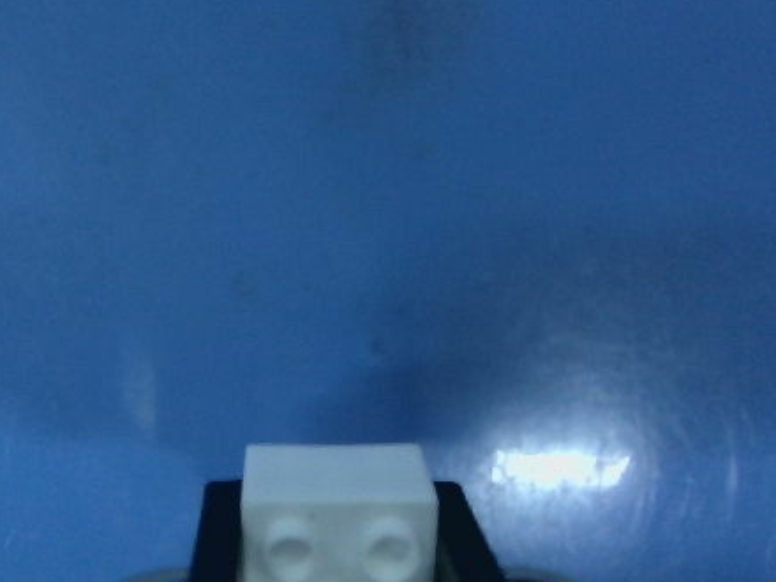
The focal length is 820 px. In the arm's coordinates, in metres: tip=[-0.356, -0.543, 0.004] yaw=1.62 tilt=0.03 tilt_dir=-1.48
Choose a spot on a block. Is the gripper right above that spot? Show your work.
Block: pixel (335, 517)
Spot straight below the gripper: (339, 523)
Offset right in the image ≈ -0.002 m
Offset up in the image ≈ 0.014 m
Image right, in the arm's axes = (cos(yaw), sin(yaw)) = (cos(1.62), sin(1.62)) = (-0.049, 0.999)
Image up, in the arm's axes = (-sin(yaw), cos(yaw)) = (-0.999, -0.049)
Move = offset right × image right + offset up × image up = -0.002 × (-0.049, 0.999) + 0.014 × (-0.999, -0.049) = (-0.014, -0.003) m
Target = tip + move = (-0.356, -0.543) + (-0.014, -0.003) = (-0.370, -0.546) m
Distance to move = √((-0.014)² + (-0.003)²) = 0.014 m
Lined up (within 0.02 m)? 0.014 < 0.02, so yes
